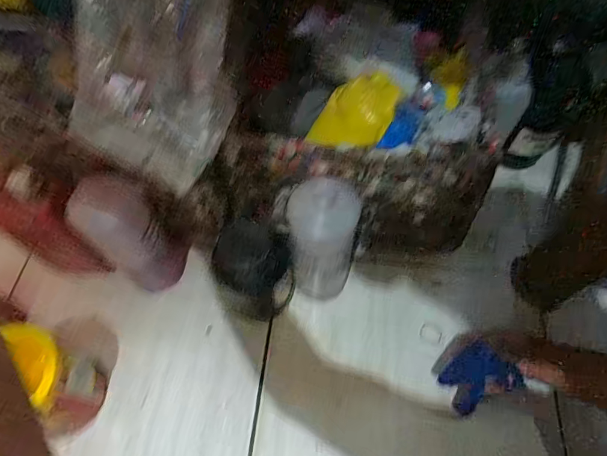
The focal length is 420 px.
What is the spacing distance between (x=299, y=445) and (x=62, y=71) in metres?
0.51

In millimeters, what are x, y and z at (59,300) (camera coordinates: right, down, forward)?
(-364, 108, 634)

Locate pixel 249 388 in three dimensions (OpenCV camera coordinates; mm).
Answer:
(-74, 222, 586)

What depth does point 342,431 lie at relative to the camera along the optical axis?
563 mm

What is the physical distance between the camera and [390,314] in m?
0.62

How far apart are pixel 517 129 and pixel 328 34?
0.33m

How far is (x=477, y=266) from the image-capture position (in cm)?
67.0

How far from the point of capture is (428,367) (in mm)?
592

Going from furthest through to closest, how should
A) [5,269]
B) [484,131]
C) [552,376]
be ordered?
[5,269] → [552,376] → [484,131]

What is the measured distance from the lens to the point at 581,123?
0.65 m

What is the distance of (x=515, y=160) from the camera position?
73.9 cm

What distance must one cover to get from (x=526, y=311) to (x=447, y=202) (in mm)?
240

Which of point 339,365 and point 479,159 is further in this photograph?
point 339,365

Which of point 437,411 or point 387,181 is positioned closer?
point 387,181

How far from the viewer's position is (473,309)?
2.092ft

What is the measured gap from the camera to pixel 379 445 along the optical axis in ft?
1.83

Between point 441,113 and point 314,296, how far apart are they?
11.93 inches

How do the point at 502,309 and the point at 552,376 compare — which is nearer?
the point at 552,376

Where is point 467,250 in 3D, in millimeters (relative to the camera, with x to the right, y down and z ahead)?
(267, 37, 680)

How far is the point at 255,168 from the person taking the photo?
524 mm

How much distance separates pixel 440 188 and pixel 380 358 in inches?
10.27

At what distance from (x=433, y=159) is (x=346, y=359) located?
0.30m

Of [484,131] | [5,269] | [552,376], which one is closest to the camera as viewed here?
[484,131]
